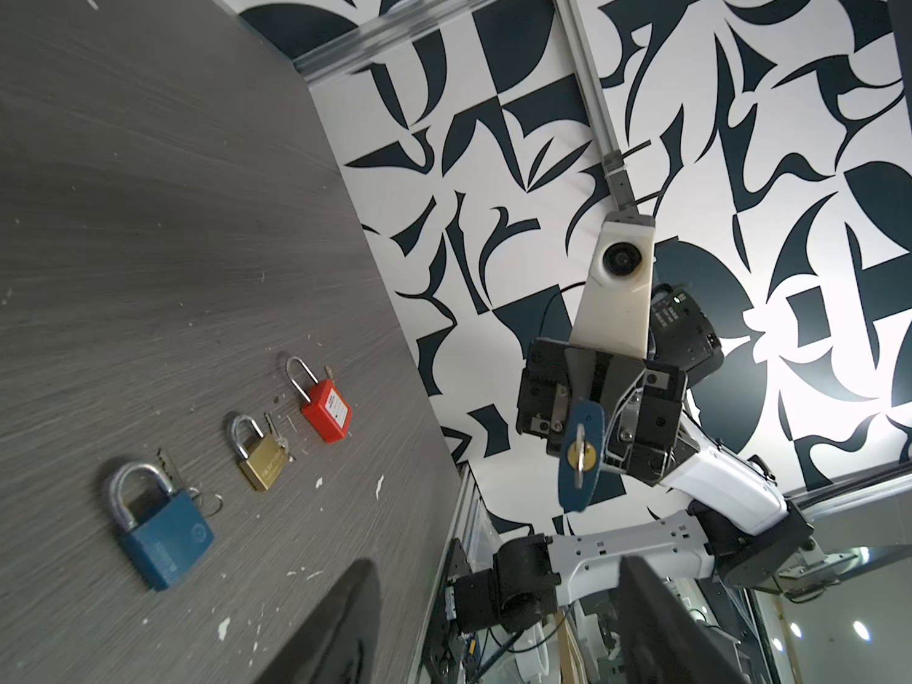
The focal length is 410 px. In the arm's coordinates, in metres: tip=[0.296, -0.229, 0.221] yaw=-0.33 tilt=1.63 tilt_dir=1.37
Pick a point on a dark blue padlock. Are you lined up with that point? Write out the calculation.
Dark blue padlock: at (166, 543)
Where the gripper would land if it went straight down: left of the picture
Offset right in the picture: about 0.010 m
Offset up in the picture: about 0.108 m
Picture right, in the arm's axes = (cos(yaw), sin(yaw)) = (cos(-0.33), sin(-0.33)) = (0.946, -0.324)
Picture up, in the arm's axes = (-sin(yaw), cos(yaw)) = (0.324, 0.946)
Move = offset right * picture right + offset up * picture up = 0.010 * (0.946, -0.324) + 0.108 * (0.324, 0.946) = (0.044, 0.099) m
Target = tip + move = (0.296, -0.229) + (0.044, 0.099) = (0.340, -0.130) m
Distance to move = sqrt(0.044^2 + 0.099^2) = 0.108 m
Lined up (within 0.02 m)? 0.108 >= 0.02, so no
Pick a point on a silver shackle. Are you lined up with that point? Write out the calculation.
Silver shackle: at (112, 489)
Where the gripper would land if it went straight down: left of the picture
Offset right in the picture: about -0.028 m (as if seen from straight overhead; perspective puts the point's pixel right of the landing spot)
Offset up in the picture: about 0.107 m
Picture right, in the arm's axes = (cos(yaw), sin(yaw)) = (cos(-0.33), sin(-0.33)) = (0.946, -0.324)
Picture up, in the arm's axes = (-sin(yaw), cos(yaw)) = (0.324, 0.946)
Move = offset right * picture right + offset up * picture up = -0.028 * (0.946, -0.324) + 0.107 * (0.324, 0.946) = (0.008, 0.110) m
Target = tip + move = (0.296, -0.229) + (0.008, 0.110) = (0.304, -0.119) m
Distance to move = sqrt(0.008^2 + 0.110^2) = 0.110 m
Lined up (within 0.02 m)? 0.110 >= 0.02, so no
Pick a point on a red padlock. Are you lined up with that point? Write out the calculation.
Red padlock: at (329, 415)
Where the gripper would land if it went straight down: left of the picture
Offset right in the picture: about 0.036 m
Offset up in the picture: about 0.286 m
Picture right, in the arm's axes = (cos(yaw), sin(yaw)) = (cos(-0.33), sin(-0.33)) = (0.946, -0.324)
Picture up, in the arm's axes = (-sin(yaw), cos(yaw)) = (0.324, 0.946)
Move = offset right * picture right + offset up * picture up = 0.036 * (0.946, -0.324) + 0.286 * (0.324, 0.946) = (0.127, 0.259) m
Target = tip + move = (0.296, -0.229) + (0.127, 0.259) = (0.423, 0.030) m
Distance to move = sqrt(0.127^2 + 0.259^2) = 0.288 m
Lined up (within 0.02 m)? 0.288 >= 0.02, so no
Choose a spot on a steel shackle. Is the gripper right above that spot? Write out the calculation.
Steel shackle: at (297, 358)
Where the gripper would land if it went straight down: left of the picture
Offset right in the picture: about -0.020 m (as if seen from straight overhead; perspective puts the point's pixel right of the landing spot)
Offset up in the picture: about 0.306 m
Picture right, in the arm's axes = (cos(yaw), sin(yaw)) = (cos(-0.33), sin(-0.33)) = (0.946, -0.324)
Picture up, in the arm's axes = (-sin(yaw), cos(yaw)) = (0.324, 0.946)
Move = offset right * picture right + offset up * picture up = -0.020 * (0.946, -0.324) + 0.306 * (0.324, 0.946) = (0.080, 0.296) m
Target = tip + move = (0.296, -0.229) + (0.080, 0.296) = (0.376, 0.067) m
Distance to move = sqrt(0.080^2 + 0.296^2) = 0.307 m
Lined up (within 0.02 m)? 0.307 >= 0.02, so no
